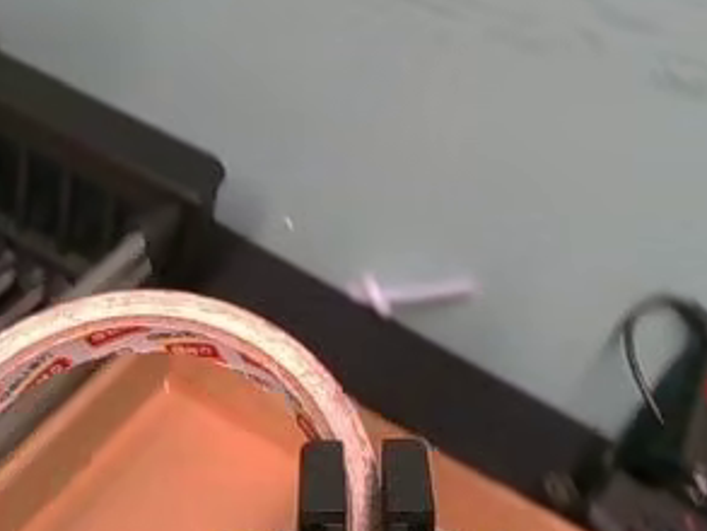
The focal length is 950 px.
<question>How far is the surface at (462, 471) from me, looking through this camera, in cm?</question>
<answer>36.0</answer>
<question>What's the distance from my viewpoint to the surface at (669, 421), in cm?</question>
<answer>39.2</answer>
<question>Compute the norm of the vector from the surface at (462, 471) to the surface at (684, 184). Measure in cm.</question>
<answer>14.6</answer>
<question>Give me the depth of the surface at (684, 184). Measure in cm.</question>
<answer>38.5</answer>
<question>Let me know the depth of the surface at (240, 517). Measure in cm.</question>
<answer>36.4</answer>
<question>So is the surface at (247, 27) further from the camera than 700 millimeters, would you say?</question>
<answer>no</answer>
